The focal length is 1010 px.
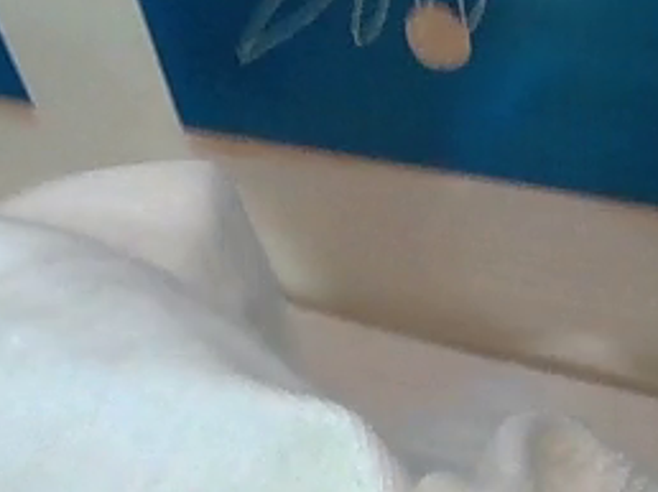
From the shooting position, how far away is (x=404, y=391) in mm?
615

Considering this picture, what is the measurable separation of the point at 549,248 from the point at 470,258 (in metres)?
0.055

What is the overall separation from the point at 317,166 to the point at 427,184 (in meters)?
0.073

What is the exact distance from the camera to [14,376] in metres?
0.136

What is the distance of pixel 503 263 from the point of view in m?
0.583

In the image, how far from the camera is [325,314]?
2.230 ft

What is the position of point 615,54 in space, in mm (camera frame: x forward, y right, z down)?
(460, 135, -90)

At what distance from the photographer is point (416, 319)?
0.653 meters

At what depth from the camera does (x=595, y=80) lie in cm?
47.3

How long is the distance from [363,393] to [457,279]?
0.092m

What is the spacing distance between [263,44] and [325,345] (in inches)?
7.94

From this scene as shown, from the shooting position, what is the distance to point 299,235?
658 millimetres

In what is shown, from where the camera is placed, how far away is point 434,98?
20.84 inches

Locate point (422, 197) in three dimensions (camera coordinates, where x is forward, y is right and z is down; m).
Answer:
(0.582, 0.055, -0.028)

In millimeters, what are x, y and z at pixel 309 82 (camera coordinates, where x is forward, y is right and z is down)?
(568, -9, -91)

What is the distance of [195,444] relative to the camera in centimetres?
11.5
